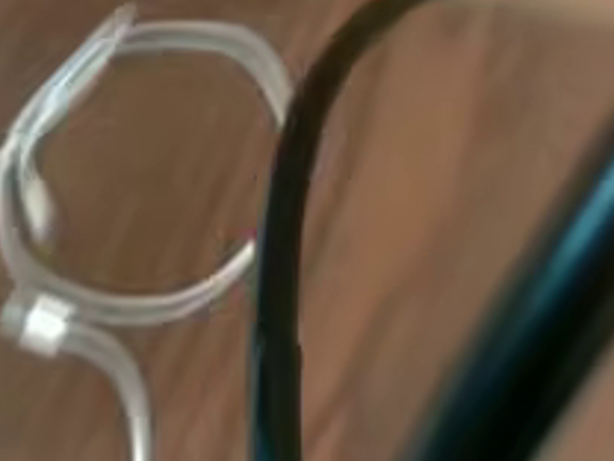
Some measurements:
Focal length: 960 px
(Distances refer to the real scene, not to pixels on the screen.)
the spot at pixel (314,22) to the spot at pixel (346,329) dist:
123 millimetres.
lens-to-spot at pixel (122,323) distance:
341 millimetres.
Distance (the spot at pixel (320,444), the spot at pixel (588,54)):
164 millimetres.
